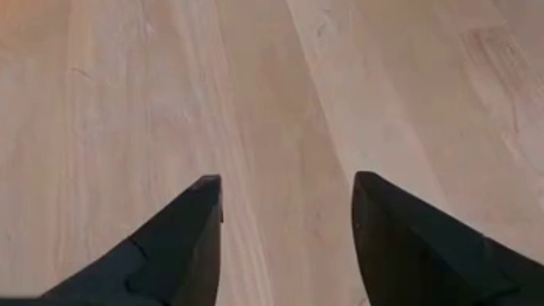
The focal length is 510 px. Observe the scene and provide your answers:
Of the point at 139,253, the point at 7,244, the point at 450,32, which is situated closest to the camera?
the point at 139,253

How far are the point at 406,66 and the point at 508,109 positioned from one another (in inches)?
2.40

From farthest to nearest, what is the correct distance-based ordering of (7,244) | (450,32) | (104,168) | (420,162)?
(450,32), (420,162), (104,168), (7,244)

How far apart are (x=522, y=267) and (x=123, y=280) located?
0.165 feet

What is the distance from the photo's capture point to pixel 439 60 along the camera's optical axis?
1.030 ft

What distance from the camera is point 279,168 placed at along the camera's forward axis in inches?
10.31

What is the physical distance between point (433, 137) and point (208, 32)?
0.144 meters

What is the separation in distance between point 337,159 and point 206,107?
75 millimetres

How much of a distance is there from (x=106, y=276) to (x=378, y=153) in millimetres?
224

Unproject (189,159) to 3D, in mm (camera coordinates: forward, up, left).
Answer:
(259, -3, 42)

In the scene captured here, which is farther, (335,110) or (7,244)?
(335,110)

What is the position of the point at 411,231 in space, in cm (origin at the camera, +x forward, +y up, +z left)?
(7.9, -1.2, -2.1)

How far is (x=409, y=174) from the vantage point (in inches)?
10.55

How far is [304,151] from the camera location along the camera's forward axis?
269mm

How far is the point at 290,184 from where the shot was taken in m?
0.258

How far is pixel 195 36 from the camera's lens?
1.004ft

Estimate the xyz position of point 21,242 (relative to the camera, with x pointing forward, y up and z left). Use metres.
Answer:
(0.227, -0.041, 0.114)

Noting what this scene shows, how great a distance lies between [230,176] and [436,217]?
0.178m

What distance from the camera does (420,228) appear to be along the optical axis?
0.080m

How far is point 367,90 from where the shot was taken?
0.295 meters

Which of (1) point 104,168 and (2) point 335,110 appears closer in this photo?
(1) point 104,168

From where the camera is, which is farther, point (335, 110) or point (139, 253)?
point (335, 110)

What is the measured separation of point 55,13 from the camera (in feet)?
1.003
